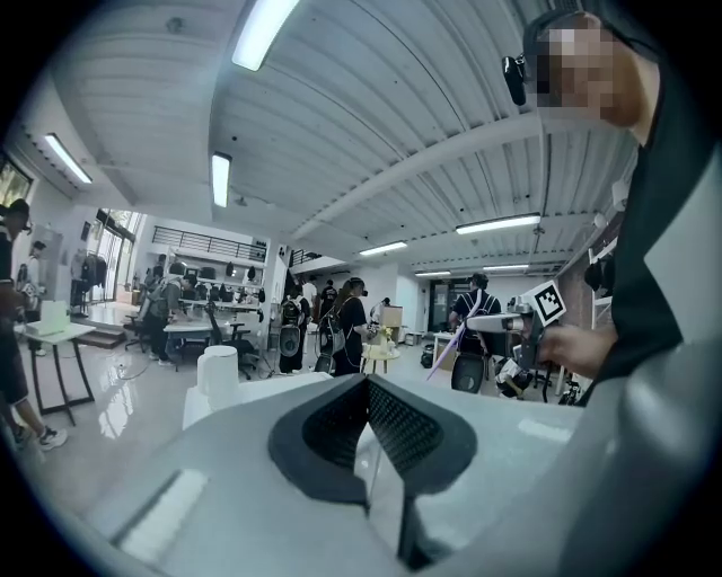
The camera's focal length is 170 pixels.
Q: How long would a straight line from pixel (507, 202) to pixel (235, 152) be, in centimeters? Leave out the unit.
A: 366.6
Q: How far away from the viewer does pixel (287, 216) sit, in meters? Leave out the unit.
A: 3.127
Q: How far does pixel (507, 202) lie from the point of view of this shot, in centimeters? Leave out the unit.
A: 189.6
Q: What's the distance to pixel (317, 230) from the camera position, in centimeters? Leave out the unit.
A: 368.3
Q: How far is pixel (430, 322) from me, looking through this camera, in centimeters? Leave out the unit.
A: 493.1
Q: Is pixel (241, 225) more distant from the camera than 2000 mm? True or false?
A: True
